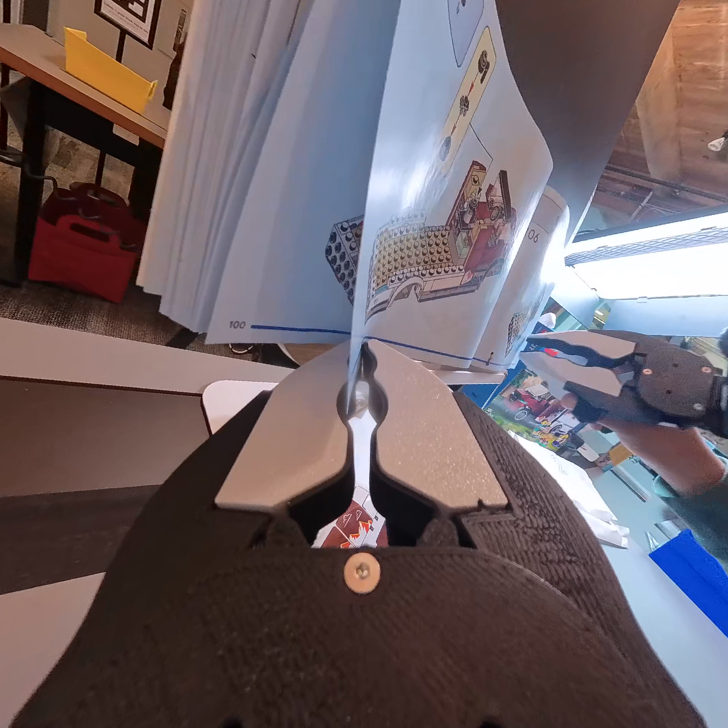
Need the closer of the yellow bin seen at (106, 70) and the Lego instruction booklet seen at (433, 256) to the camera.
The Lego instruction booklet is nearer the lens.
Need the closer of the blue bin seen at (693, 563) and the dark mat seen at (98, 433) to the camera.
The dark mat is nearer the lens.
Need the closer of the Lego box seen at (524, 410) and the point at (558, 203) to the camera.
The point at (558, 203) is nearer the lens.
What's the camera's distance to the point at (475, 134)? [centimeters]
Estimated at 13.4 cm.
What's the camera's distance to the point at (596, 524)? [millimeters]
It's 510 mm away.
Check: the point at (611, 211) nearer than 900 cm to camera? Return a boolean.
true
